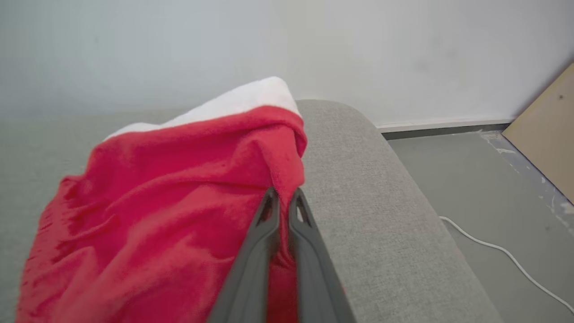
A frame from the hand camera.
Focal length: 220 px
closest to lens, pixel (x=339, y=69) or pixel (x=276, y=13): Pixel (x=276, y=13)
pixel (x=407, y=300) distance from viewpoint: 165 mm
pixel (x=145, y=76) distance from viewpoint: 448 mm
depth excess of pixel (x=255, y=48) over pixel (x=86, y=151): 222 mm
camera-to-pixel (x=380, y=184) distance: 242 mm
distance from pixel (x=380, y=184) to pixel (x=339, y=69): 378 mm
